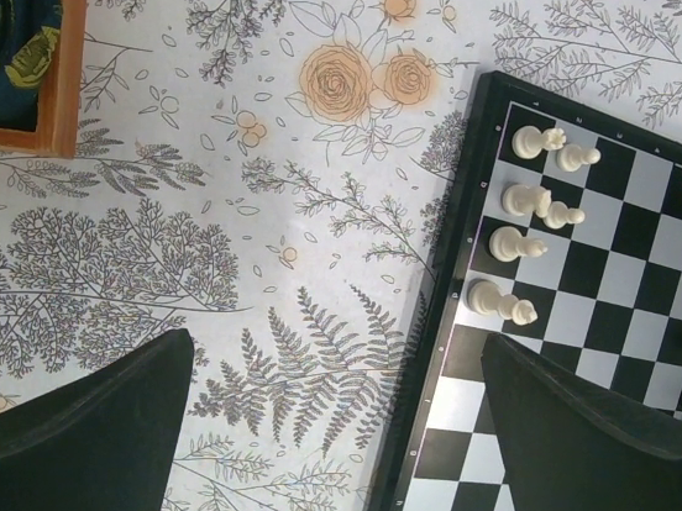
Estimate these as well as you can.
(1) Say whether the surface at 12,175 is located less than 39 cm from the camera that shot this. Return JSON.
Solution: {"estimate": true}
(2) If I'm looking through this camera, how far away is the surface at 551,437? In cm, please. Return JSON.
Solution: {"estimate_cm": 9.9}
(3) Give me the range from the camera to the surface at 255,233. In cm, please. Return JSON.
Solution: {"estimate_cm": 27.7}
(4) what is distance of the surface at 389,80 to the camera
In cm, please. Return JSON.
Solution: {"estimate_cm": 28.9}
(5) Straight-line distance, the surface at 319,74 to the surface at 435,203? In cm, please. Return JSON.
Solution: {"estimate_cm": 9.5}
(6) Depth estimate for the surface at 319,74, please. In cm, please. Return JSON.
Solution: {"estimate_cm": 27.7}
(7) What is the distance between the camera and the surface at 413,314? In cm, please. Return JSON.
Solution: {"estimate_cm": 31.0}
